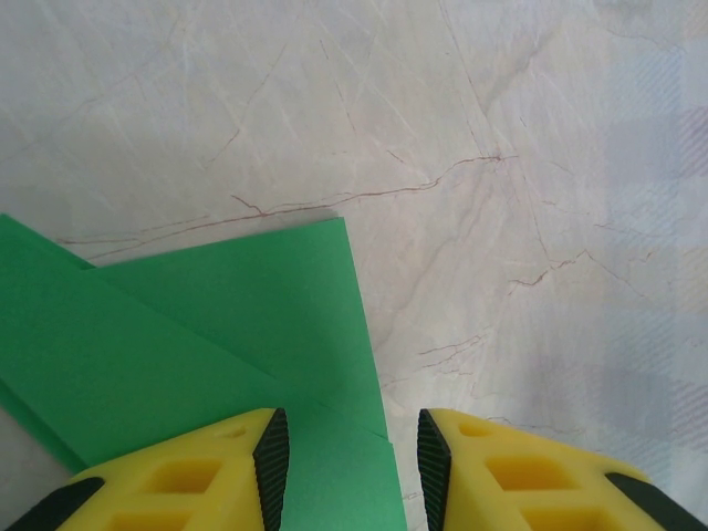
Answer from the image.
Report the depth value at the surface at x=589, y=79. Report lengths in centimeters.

The surface at x=589, y=79 sits about 20.1 centimeters away.

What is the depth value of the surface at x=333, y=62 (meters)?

Depth: 0.105 meters.

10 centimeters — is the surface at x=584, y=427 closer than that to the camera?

nope

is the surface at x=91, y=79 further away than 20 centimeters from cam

nope

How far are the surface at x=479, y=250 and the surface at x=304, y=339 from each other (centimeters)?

Roughly 7.5 centimeters in a straight line.

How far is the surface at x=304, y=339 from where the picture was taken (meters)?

0.100 meters or so.

